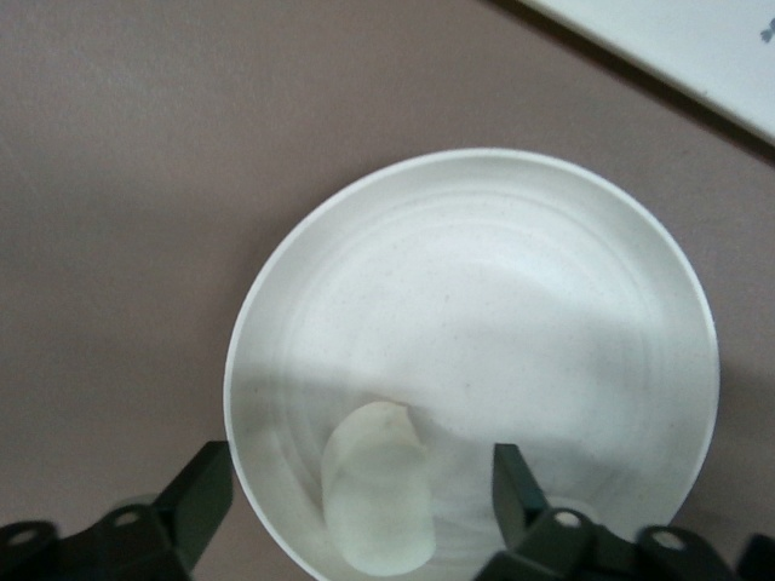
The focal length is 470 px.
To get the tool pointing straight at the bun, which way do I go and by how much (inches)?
right 0.2 inches, down 0.7 inches
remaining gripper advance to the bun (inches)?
around 0.5 inches
